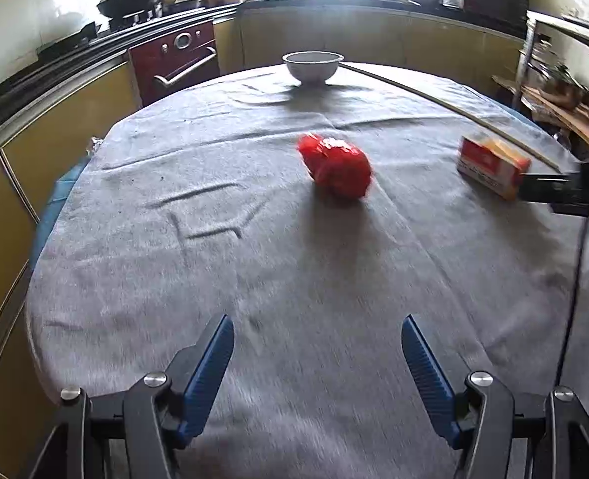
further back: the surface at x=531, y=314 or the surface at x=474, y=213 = The surface at x=474, y=213.
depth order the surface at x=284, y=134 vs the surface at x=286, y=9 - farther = The surface at x=286, y=9.
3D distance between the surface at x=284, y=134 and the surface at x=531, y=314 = 0.362m.
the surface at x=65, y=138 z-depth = 0.450m.
